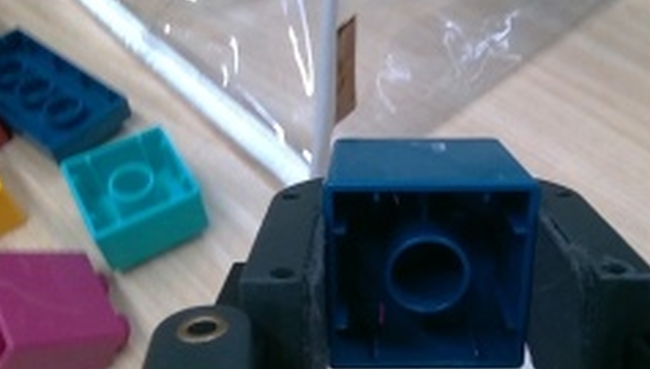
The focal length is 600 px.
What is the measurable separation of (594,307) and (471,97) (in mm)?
173

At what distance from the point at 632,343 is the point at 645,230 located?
0.142 metres

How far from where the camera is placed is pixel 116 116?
0.214 m

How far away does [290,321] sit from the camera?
0.072 meters

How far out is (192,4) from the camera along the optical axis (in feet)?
0.883

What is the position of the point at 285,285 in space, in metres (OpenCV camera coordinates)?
(-0.004, 0.012, 0.071)

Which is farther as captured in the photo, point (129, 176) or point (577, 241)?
point (129, 176)

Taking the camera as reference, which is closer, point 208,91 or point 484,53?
point 208,91

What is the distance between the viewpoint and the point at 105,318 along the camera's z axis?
0.161 m

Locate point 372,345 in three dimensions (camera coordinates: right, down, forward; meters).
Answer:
(0.008, 0.025, 0.092)

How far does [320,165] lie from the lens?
18.6 centimetres

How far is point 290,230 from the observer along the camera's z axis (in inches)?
3.35

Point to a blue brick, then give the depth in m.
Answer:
(430,252), 0.095 m

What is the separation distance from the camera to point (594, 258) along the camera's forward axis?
0.071m

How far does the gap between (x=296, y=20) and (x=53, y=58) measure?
0.320 feet

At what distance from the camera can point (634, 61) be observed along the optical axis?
0.244 meters

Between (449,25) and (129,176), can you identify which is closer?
(129,176)

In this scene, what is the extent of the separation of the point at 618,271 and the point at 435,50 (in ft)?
0.628
